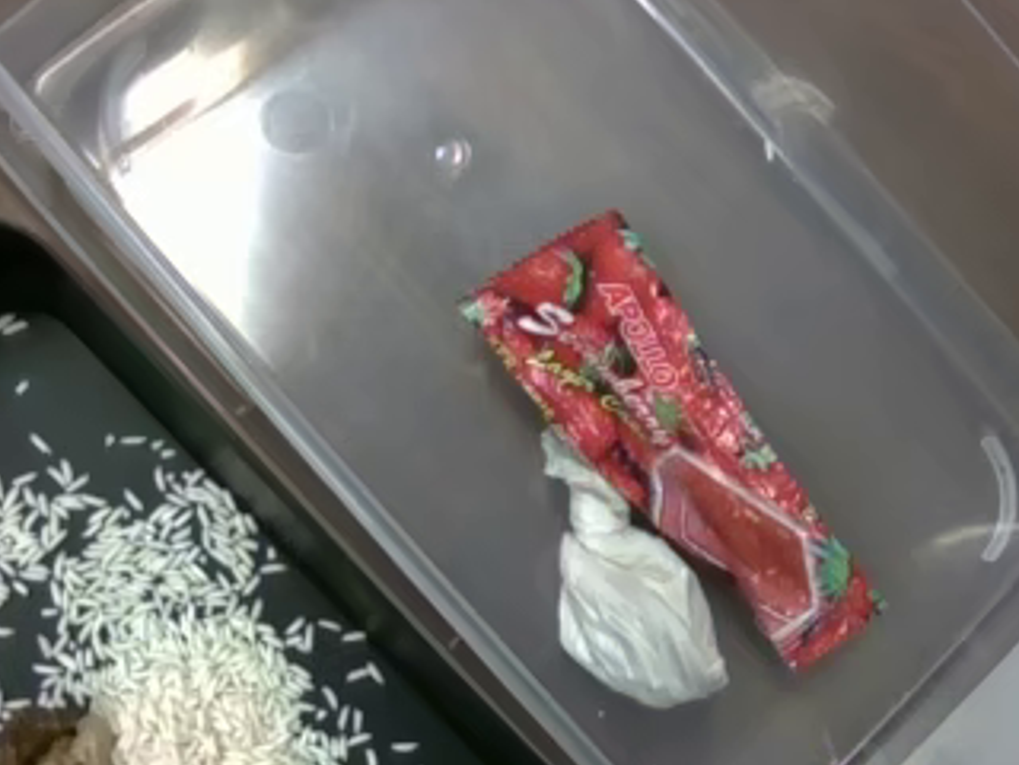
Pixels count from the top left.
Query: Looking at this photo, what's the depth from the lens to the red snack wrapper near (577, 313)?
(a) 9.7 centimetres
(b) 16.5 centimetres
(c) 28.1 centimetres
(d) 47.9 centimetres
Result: (c)
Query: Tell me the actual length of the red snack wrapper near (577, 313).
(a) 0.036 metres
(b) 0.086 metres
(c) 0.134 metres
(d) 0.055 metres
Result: (c)
